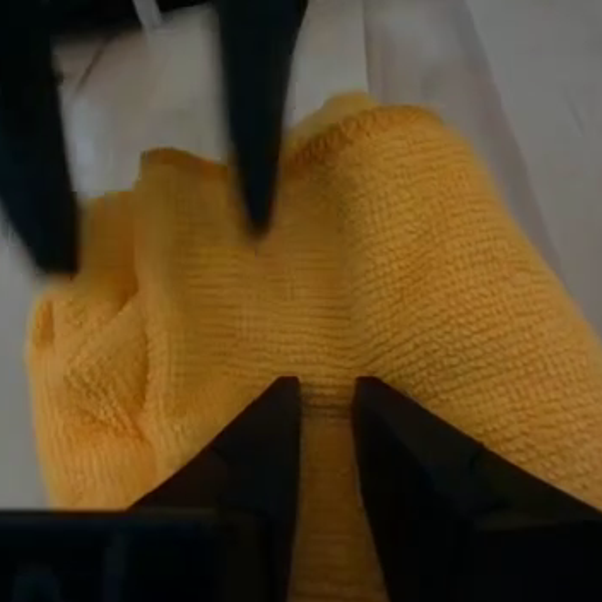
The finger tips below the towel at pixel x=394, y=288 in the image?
Yes.
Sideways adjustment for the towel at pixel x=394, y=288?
Roughly 0.011 meters right.
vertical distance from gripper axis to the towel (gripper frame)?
Go 0.022 meters up.
